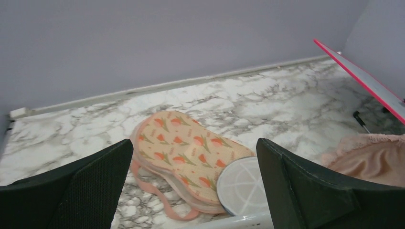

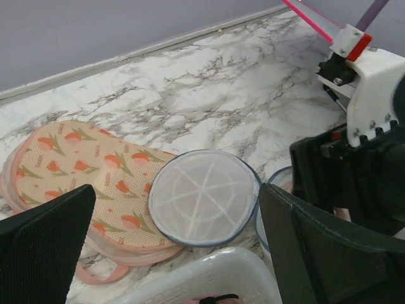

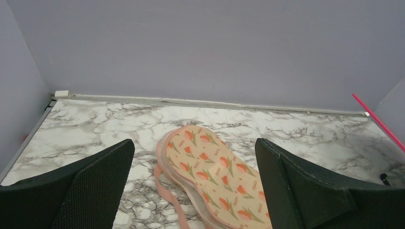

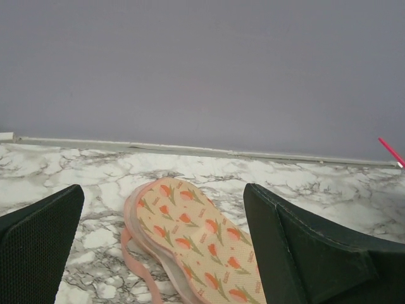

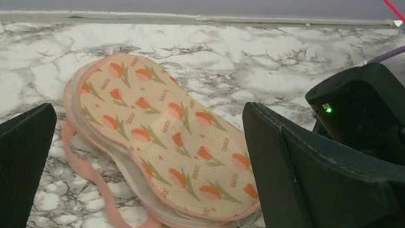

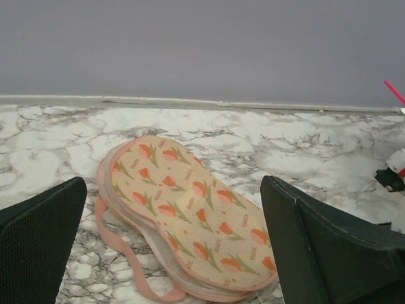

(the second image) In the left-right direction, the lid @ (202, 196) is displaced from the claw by 0.027 metres to the right.
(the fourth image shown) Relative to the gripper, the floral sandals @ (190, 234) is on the right.
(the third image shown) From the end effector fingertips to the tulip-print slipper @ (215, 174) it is 0.344 metres.
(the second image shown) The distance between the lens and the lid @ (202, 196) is 0.389 metres.
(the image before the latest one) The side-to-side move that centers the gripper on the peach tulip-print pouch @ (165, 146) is 0.011 metres to the right.
